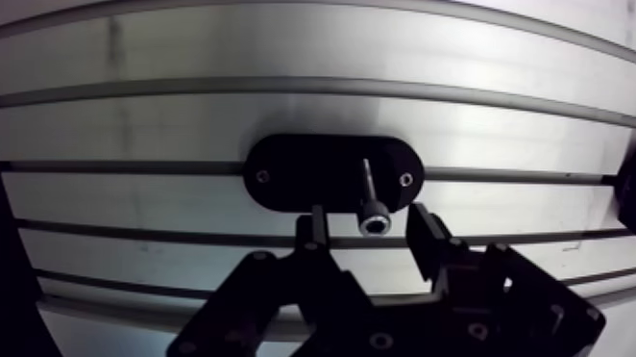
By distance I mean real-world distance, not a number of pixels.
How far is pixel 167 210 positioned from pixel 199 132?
0.06m

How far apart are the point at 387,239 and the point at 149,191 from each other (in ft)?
0.52

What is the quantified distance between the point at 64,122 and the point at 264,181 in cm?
14.0

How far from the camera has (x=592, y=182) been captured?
233 millimetres

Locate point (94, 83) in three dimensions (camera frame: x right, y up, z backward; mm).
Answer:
(-135, 58, -189)

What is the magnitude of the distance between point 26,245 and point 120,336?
112mm

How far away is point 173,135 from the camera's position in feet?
0.67

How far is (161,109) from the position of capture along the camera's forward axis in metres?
0.20

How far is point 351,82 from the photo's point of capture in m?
0.20

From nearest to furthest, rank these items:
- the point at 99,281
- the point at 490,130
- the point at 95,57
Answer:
the point at 95,57 → the point at 490,130 → the point at 99,281

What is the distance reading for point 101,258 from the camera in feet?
0.78

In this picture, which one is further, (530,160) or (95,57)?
(530,160)

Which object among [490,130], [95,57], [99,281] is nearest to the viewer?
[95,57]

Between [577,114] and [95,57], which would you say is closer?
[95,57]

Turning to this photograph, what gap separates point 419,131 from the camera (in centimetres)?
20.9

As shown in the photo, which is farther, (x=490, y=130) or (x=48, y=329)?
(x=48, y=329)

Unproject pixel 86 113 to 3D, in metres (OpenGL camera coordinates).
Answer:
(-0.144, 0.042, -0.195)

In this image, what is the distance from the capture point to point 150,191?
21.9 cm

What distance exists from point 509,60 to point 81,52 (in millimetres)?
258

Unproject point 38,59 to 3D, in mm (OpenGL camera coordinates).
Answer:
(-179, 78, -178)

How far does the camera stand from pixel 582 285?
0.27 metres

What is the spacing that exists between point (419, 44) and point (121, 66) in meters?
0.17

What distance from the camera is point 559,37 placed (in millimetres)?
190
